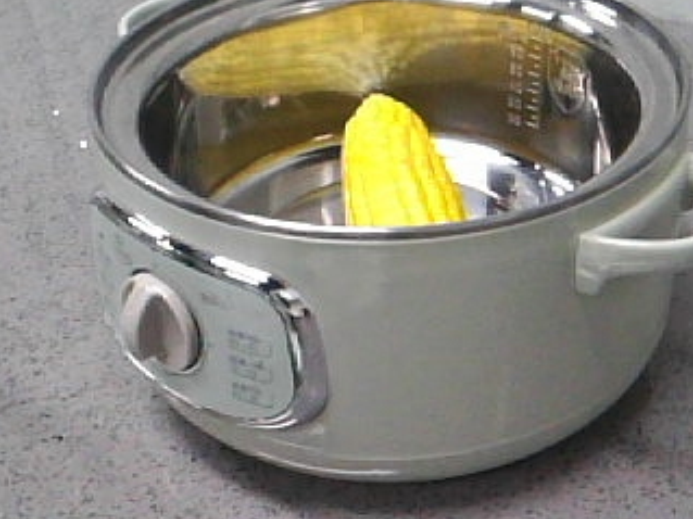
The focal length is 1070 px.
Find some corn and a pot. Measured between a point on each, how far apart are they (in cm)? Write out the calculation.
Corn: pixel (400, 183), depth ≈ 43.6 cm
Pot: pixel (333, 350), depth ≈ 36.6 cm
Gap across the image ≈ 7.0 cm
Depth gap = 43.6 − 36.6 = 7.0 cm
Straight-line distance = √(gap across the image² + depth gap²) = √(7.0² + 7.0²) = 9.9 cm
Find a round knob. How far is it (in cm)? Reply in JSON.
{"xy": [159, 328], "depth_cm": 39.1}
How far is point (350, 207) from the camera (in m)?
0.45
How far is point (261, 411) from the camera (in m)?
0.39
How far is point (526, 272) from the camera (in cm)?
35.9
